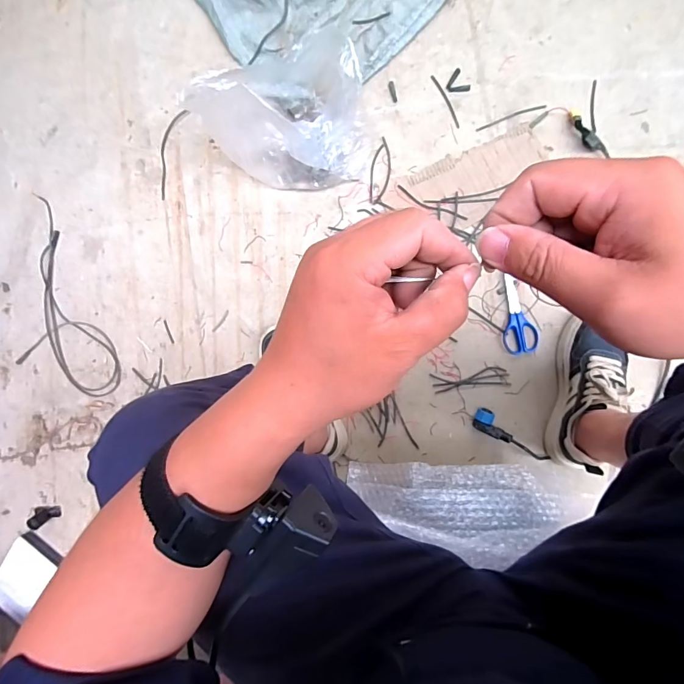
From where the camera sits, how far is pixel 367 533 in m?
0.389

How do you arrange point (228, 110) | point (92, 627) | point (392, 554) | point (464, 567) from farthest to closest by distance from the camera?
point (228, 110) > point (464, 567) > point (392, 554) > point (92, 627)

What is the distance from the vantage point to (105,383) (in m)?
0.829

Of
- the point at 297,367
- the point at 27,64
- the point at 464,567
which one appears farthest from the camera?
the point at 27,64

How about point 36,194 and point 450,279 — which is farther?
point 36,194

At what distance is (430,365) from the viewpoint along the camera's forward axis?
2.421ft

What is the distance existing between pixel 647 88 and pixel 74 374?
1256 mm

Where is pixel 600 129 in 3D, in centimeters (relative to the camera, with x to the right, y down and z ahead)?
(47.0, -38.6, 70.7)

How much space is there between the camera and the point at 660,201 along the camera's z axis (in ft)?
0.460

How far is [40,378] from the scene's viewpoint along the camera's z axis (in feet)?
2.811

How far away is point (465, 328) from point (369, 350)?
591 mm

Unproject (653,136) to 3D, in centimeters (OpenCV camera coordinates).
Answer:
(55.8, -36.8, 69.5)

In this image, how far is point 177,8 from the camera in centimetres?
81.7

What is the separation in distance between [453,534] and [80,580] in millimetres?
431

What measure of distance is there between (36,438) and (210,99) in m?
0.792

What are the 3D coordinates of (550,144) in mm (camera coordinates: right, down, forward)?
(383, -363, 715)

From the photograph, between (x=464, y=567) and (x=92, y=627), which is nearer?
(x=92, y=627)

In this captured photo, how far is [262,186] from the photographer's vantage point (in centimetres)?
78.9

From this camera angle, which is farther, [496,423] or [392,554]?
[496,423]

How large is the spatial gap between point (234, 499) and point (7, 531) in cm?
101.9

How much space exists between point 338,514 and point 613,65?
0.900 m

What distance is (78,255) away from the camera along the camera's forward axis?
83.9cm

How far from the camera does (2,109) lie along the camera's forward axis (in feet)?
2.875
